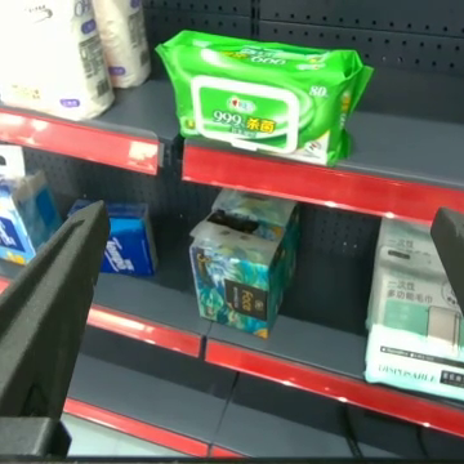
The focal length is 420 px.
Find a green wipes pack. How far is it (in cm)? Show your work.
Pixel: (262, 96)
Endpoints: (173, 88), (353, 109)
Apparent span = sqrt((353 - 173)^2 + (109 - 88)^2) = 181 px
Actual span: about 20.1 cm
Depth = focal length * actual span / apparent span = 420 * 20.1 / 181 = 46.6 cm
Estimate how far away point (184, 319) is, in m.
0.896
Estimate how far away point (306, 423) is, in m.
1.040
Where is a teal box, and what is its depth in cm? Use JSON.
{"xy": [242, 258], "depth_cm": 69.9}
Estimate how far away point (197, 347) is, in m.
0.854
